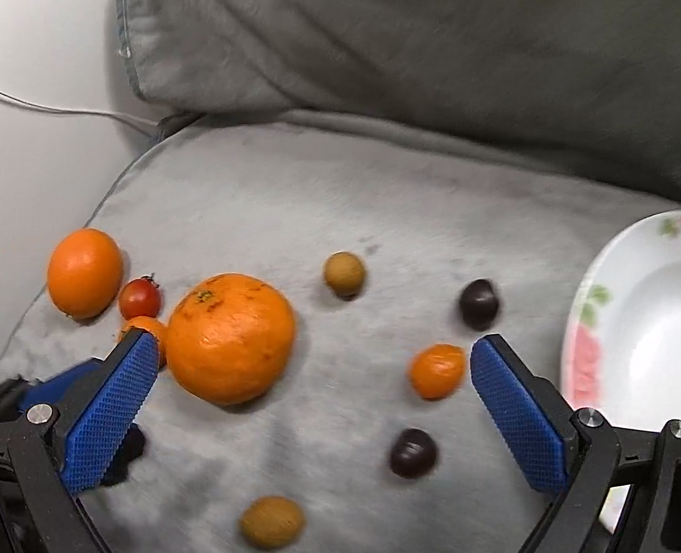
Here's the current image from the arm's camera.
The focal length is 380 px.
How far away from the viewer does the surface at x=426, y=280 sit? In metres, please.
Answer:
I'd estimate 0.211 metres.
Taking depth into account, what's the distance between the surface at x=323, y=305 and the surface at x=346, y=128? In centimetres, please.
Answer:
Looks like 15.5 centimetres.
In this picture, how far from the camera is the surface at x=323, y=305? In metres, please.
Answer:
I'd estimate 0.221 metres.
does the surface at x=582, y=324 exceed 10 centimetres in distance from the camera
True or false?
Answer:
true
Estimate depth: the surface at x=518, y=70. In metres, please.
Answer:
Approximately 0.172 metres.
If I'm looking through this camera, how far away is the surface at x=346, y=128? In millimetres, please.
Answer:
Approximately 292 millimetres.
